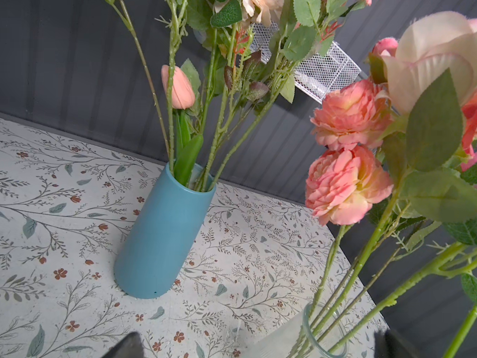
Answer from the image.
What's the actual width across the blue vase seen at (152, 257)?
~8.3 cm

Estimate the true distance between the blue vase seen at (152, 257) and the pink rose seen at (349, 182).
~28.0 cm

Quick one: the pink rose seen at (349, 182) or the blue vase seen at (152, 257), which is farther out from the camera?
the blue vase

